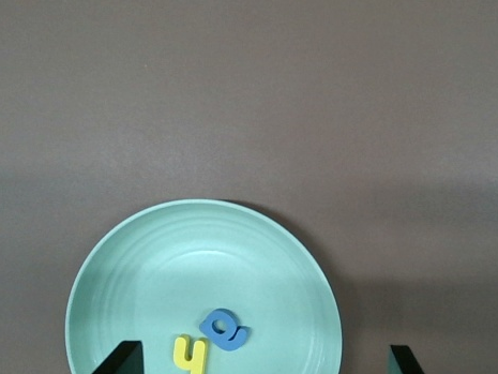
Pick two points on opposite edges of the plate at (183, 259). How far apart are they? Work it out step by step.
Actual size ≈ 19.9 cm
Edges: (65, 330), (341, 330)
Size in the image = 341 − 65 = 276 px
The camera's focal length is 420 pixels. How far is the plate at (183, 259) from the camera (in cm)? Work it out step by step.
Depth = focal length × actual size ÷ size in the image = 420 × 19.9 ÷ 276 = 30.3 cm
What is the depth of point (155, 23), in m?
0.310
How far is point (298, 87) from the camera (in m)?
0.306
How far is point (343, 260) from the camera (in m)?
0.310
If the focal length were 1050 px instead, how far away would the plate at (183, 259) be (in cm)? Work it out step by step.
Depth = focal length × actual size ÷ size in the image = 1050 × 19.9 ÷ 276 = 75.7 cm
